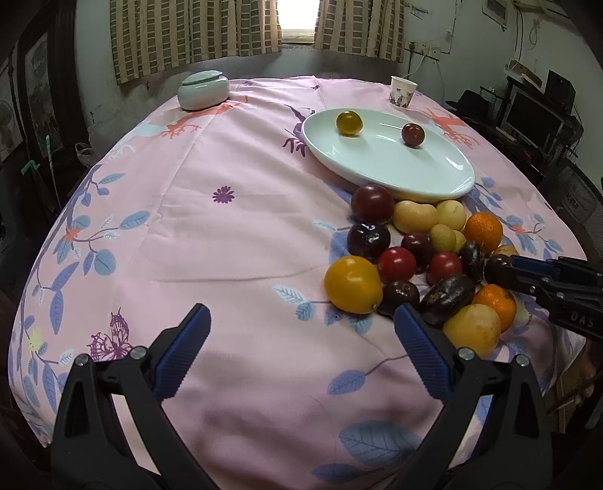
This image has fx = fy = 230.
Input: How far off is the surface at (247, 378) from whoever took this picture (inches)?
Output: 4.8 inches
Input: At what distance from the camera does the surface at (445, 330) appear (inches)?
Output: 4.9 inches
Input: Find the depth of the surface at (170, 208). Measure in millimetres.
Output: 228 millimetres
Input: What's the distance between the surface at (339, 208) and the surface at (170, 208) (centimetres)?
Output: 18.4 centimetres
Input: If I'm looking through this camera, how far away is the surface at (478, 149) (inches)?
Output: 14.4 inches
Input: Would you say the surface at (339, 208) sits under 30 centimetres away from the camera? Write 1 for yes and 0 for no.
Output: 1
